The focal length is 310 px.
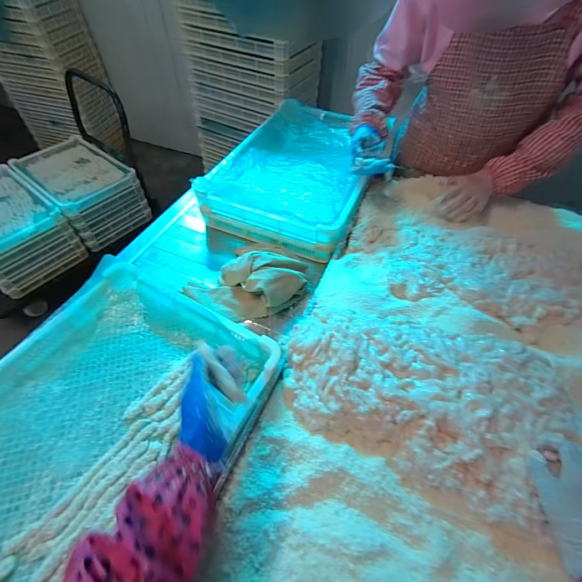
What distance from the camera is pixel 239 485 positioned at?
44.4cm

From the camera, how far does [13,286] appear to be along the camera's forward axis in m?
1.487

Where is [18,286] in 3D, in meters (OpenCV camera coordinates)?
(-1.311, -0.020, 1.509)

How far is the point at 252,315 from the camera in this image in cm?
70.3

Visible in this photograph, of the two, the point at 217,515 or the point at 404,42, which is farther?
the point at 404,42

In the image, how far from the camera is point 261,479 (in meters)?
0.448

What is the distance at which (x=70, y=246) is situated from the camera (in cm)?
159.2

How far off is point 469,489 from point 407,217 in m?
0.599

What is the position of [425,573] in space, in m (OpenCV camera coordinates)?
(0.164, 0.346, 0.384)

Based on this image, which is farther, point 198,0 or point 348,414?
point 198,0

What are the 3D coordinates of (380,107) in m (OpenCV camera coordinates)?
(0.230, -0.471, 0.804)

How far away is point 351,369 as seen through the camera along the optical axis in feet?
1.638

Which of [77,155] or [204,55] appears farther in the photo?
[77,155]

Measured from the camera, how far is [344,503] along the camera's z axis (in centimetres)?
43.2

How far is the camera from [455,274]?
62.2 centimetres

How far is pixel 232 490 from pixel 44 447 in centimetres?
29.2

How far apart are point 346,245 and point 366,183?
0.230m

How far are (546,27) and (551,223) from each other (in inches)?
16.96

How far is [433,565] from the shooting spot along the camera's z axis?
0.388 metres

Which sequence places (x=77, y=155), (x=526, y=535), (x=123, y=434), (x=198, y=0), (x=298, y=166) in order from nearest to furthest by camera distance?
(x=526, y=535)
(x=123, y=434)
(x=298, y=166)
(x=198, y=0)
(x=77, y=155)

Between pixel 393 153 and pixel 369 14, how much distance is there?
113.4 centimetres

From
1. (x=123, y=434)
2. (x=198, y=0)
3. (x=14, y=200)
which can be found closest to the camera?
(x=123, y=434)

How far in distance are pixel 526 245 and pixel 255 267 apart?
1.867 feet
